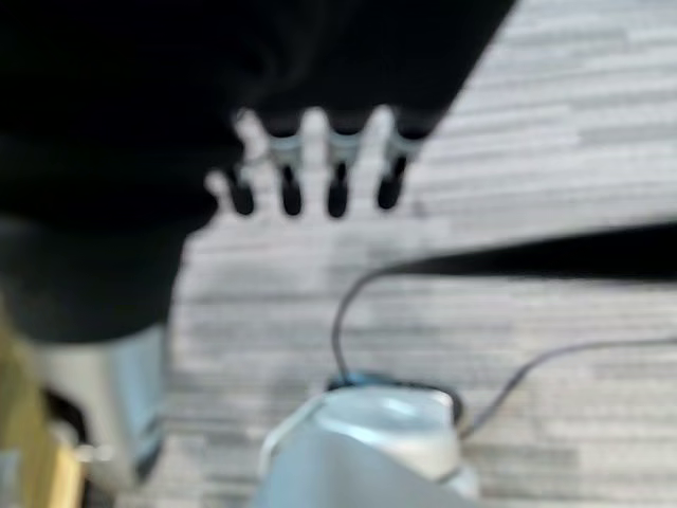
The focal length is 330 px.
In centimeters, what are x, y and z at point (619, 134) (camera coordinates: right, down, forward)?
(51.1, -23.3, 57.2)

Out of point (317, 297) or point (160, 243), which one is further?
point (317, 297)

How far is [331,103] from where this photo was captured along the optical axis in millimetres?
93

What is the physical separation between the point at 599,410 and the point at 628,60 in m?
0.63

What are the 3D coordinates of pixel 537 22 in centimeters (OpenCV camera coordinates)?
(43.9, -50.4, 67.7)

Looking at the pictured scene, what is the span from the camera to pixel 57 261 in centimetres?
6.9

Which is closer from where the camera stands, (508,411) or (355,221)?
(508,411)

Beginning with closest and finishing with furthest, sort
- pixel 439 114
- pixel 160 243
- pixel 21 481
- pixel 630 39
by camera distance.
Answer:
pixel 160 243, pixel 439 114, pixel 21 481, pixel 630 39

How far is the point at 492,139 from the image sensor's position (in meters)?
0.61

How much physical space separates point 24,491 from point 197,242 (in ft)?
1.43

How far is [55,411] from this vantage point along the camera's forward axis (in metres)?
0.10

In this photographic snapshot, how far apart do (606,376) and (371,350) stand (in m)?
0.33

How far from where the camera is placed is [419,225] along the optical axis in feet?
1.92

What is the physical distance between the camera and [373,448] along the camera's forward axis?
0.24 m

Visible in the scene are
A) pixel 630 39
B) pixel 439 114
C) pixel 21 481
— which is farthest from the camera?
pixel 630 39

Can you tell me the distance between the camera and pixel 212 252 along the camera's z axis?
64.3 cm

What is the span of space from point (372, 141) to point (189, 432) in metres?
0.61

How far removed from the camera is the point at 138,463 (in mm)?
131

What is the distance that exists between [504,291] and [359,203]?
28.4 cm

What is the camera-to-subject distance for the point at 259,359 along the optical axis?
558mm

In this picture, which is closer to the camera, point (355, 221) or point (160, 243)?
point (160, 243)

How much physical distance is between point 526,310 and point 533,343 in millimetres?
49

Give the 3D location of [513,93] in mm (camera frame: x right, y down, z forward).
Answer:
(363, -335, 636)
